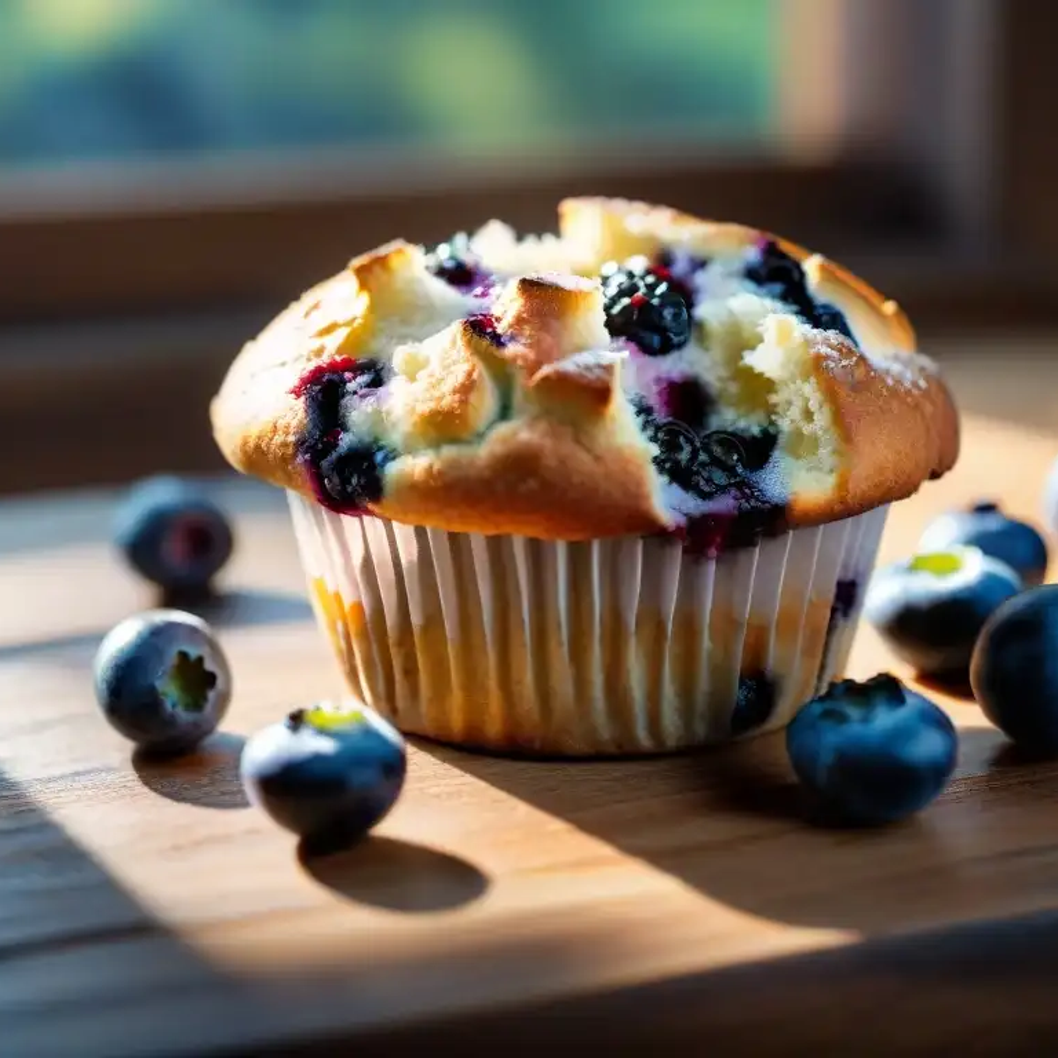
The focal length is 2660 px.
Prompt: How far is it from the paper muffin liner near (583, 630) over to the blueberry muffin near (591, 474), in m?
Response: 0.022 m

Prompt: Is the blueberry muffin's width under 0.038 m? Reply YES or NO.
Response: NO

